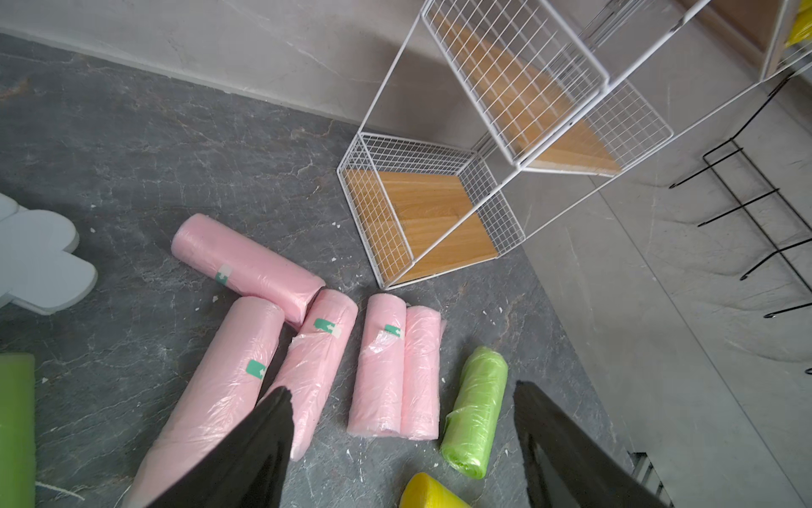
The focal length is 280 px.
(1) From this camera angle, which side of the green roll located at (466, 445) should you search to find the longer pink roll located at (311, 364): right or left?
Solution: left
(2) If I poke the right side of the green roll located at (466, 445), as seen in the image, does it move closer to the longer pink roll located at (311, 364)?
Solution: yes
